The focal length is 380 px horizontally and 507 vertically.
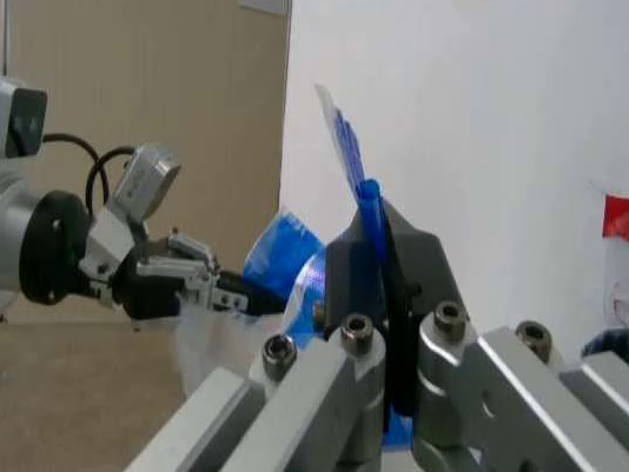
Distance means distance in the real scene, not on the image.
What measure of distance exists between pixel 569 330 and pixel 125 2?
2.216m

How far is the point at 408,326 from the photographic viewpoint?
94mm

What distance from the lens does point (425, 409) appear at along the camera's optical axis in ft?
0.299

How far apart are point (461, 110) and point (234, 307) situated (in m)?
0.297

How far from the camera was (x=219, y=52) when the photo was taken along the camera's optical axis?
6.941 ft

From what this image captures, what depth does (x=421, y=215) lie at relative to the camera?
1.585 ft

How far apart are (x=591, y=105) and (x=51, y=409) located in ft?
5.480

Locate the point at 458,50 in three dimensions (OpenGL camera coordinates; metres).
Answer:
(0.168, 0.162, -0.427)

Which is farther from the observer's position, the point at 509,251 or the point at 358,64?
the point at 358,64

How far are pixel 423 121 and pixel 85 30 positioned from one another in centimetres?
202.2

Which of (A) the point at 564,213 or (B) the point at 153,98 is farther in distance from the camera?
(B) the point at 153,98

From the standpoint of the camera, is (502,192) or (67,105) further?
(67,105)

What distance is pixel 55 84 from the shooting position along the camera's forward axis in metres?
1.915

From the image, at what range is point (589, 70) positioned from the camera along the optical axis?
0.978 feet

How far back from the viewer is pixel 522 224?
354 millimetres

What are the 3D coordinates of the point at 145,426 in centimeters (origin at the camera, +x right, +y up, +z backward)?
(-57.7, -49.0, -134.8)

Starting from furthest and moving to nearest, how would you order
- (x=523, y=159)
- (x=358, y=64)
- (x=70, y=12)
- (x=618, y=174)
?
(x=70, y=12), (x=358, y=64), (x=523, y=159), (x=618, y=174)

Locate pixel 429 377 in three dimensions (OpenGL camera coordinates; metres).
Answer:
(0.027, -0.025, -0.088)

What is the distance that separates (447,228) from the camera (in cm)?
44.2

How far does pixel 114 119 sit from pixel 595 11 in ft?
7.071

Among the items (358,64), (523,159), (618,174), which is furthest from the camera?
(358,64)

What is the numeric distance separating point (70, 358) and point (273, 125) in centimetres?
134.0

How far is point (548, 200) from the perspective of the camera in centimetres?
33.0
